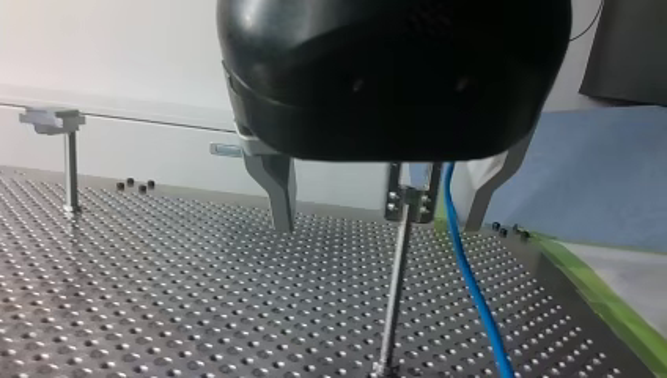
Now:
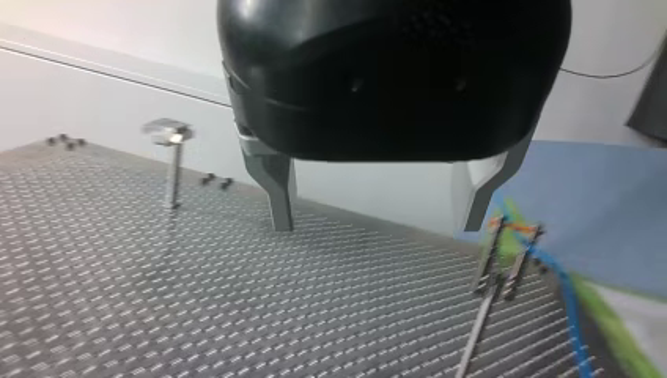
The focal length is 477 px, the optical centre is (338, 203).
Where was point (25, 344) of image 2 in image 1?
out of view
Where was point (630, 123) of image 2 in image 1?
[581, 90]
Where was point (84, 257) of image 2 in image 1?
out of view
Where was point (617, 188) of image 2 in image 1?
[575, 151]
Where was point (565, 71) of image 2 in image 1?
hidden
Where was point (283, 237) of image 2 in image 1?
[205, 226]
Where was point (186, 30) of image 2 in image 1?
[117, 56]
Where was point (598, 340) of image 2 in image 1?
[566, 289]
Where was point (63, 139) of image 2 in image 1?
out of view
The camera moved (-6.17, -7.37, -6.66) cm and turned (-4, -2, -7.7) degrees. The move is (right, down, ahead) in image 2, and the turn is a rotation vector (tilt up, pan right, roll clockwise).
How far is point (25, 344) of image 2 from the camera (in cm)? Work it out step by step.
In image 1: out of view, so can't triangulate
Depth: about 34.1 cm
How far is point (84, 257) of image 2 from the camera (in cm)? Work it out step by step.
In image 1: out of view, so can't triangulate
Depth: about 46.3 cm
